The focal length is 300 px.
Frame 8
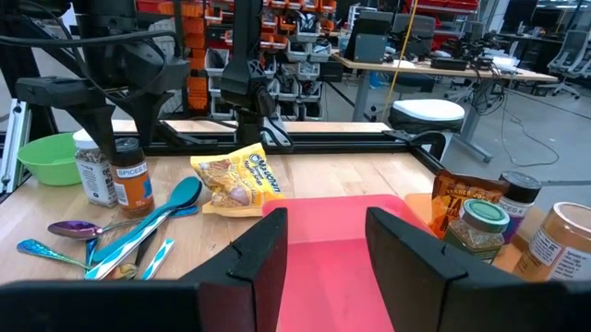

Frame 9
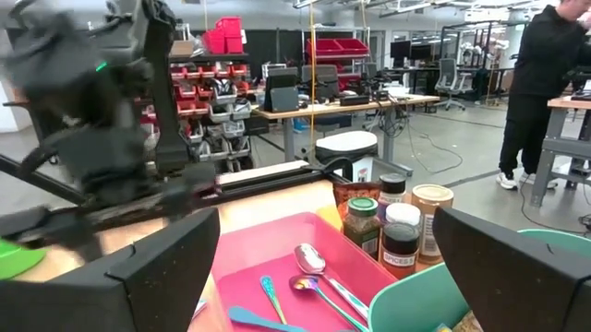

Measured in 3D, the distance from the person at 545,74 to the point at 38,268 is 283 cm.
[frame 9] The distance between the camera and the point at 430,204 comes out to 43 cm.
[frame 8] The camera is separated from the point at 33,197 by 44 cm.
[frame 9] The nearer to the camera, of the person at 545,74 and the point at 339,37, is the person at 545,74.
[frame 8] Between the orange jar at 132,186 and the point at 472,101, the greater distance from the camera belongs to the point at 472,101.
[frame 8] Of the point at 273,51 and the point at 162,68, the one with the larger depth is the point at 273,51.
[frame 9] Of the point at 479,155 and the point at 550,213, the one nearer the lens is the point at 550,213.
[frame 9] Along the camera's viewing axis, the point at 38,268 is 50 cm out.
